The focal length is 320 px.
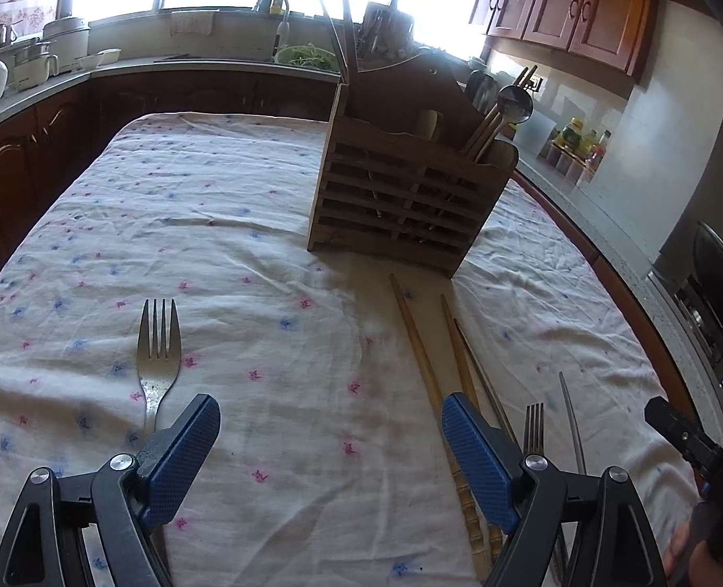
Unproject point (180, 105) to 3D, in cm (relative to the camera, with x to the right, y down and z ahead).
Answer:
(-65.1, -72.2, 92.9)

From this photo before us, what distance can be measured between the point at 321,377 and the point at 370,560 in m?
0.108

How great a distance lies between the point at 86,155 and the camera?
0.878m

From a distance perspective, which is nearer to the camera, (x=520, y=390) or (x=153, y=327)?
(x=153, y=327)

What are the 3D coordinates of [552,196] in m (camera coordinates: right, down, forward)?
(0.450, -0.228, 0.638)

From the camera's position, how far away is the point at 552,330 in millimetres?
298

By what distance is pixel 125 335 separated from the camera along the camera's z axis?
157 millimetres

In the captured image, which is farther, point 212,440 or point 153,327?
point 153,327

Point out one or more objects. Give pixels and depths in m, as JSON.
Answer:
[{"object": "wooden utensil holder", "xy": [409, 199], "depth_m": 0.244}, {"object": "ladle", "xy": [514, 104], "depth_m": 0.227}, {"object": "lone fork", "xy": [158, 351], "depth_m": 0.158}, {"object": "table", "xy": [249, 238], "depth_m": 0.256}]

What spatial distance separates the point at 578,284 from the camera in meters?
0.406

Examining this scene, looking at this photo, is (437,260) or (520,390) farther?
(437,260)

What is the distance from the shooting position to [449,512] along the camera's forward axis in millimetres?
144

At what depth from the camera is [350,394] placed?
0.182 meters

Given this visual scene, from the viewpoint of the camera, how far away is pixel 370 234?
0.265 meters

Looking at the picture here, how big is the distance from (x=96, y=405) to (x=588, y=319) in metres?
0.489

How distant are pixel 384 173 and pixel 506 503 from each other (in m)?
0.217

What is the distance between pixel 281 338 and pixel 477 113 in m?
0.254

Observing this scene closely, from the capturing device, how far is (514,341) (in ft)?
0.871
